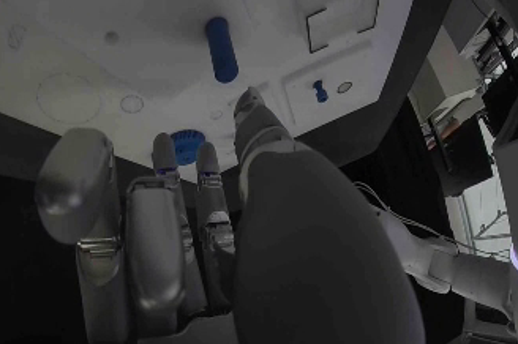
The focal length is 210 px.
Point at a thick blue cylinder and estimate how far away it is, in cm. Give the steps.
Pixel: (218, 30)
Opposite edges: (214, 18), (228, 82)
Size in pixels = √((228 - 214)² + (82 - 18)²) = 66 px
True size ≈ 4.2 cm
Distance = focal length × true size / size in pixels = 210 × 4.2 / 66 = 13.4 cm
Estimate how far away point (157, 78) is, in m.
0.160
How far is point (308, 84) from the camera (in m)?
0.239
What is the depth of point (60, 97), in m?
0.141
